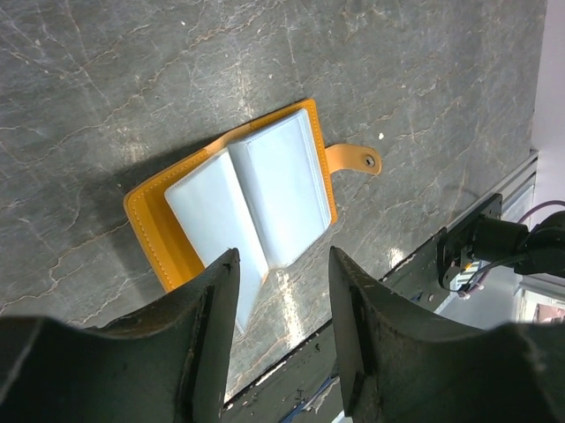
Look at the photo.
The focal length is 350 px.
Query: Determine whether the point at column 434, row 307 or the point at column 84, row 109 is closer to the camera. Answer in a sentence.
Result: The point at column 84, row 109 is closest.
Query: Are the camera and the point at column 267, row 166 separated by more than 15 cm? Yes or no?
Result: Yes
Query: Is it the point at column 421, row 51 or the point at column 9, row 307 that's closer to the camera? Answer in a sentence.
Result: Pretty sure it's the point at column 9, row 307.
